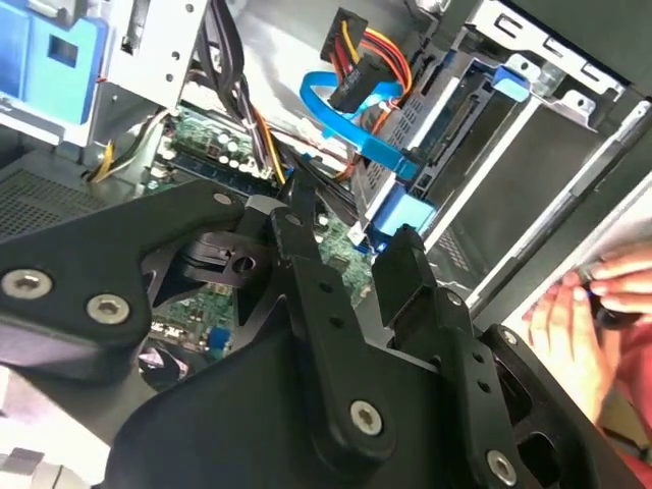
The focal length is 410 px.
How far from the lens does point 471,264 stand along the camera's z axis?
279 millimetres

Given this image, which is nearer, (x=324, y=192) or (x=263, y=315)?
(x=263, y=315)

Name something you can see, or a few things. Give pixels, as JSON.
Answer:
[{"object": "flat blue data cable", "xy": [340, 119]}]

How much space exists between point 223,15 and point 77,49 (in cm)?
7.0

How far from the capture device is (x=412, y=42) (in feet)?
1.055

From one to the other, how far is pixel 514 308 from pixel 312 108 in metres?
0.168

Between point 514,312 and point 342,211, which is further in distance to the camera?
point 342,211

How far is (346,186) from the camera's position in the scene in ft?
1.028

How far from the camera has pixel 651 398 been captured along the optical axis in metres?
0.640

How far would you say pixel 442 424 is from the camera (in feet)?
0.252

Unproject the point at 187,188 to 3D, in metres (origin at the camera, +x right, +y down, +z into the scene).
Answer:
(-0.035, -0.014, 0.103)

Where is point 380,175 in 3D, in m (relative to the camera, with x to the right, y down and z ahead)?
(0.034, -0.041, 0.247)

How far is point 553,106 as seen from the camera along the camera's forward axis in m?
0.219

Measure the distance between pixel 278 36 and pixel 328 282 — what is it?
288 millimetres

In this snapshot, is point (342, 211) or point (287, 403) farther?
point (342, 211)

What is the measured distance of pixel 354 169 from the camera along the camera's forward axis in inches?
12.07

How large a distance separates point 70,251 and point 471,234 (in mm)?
288

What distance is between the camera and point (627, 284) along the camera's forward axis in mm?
407
